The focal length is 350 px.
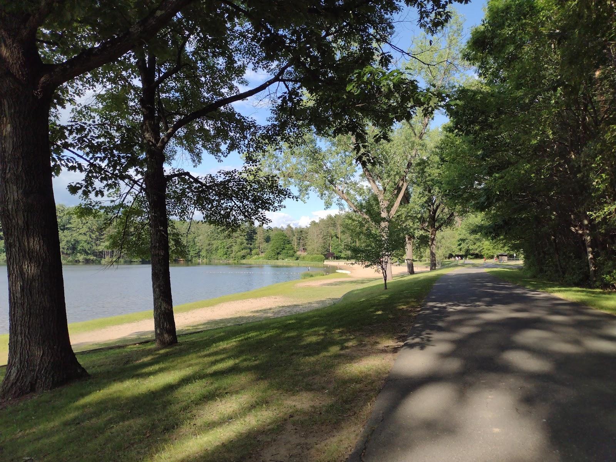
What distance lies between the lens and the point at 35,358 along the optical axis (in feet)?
17.4

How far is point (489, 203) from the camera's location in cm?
1455

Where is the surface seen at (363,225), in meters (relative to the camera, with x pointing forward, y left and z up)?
(16.42, -2.58, 0.26)

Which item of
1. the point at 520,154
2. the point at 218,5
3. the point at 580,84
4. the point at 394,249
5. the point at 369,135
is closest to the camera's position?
the point at 218,5

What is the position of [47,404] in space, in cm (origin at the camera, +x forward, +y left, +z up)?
(476, 350, -234)

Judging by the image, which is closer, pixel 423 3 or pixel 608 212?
pixel 423 3

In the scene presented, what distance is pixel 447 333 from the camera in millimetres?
6117

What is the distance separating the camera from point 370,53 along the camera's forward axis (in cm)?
680

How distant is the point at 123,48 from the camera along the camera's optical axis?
199 inches

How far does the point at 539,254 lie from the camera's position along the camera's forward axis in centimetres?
1731

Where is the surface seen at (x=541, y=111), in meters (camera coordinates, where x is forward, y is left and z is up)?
(10.57, -6.97, 3.56)

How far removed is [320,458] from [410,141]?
24383 millimetres

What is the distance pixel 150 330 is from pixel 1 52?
45.3 ft

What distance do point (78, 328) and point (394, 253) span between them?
16.1 m

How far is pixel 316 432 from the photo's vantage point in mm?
3092

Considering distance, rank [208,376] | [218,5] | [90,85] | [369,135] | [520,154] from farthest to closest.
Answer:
1. [369,135]
2. [520,154]
3. [90,85]
4. [218,5]
5. [208,376]

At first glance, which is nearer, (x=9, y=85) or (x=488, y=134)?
(x=9, y=85)

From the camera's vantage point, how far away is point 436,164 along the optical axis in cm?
2502

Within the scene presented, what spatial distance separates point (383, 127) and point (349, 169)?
60.1 ft

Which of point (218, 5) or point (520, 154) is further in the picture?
point (520, 154)

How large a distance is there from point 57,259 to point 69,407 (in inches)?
91.0

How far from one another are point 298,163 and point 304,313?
15.0m

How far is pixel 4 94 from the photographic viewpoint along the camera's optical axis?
5.18 metres
